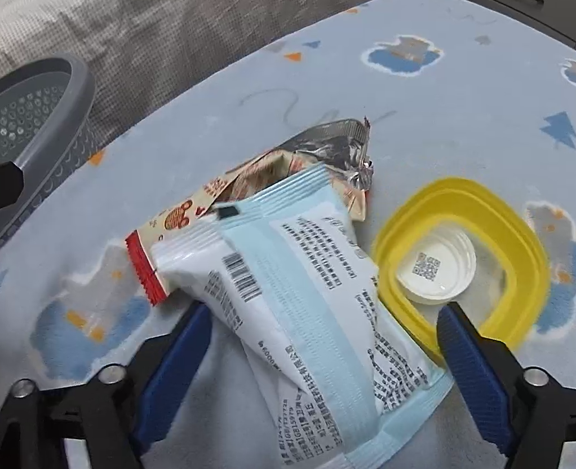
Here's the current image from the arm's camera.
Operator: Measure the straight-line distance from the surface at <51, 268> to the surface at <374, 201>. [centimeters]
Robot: 17.8 centimeters
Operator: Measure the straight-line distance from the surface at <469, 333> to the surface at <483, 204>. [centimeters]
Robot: 7.5 centimeters
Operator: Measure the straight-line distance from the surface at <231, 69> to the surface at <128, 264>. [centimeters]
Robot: 17.3 centimeters
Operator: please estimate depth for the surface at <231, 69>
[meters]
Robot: 0.249 meters.
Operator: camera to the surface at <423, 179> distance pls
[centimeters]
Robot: Roughly 17.6 centimeters from the viewpoint.
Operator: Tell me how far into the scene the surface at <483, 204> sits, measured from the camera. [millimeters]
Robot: The camera is 137 millimeters from the surface at <483, 204>.
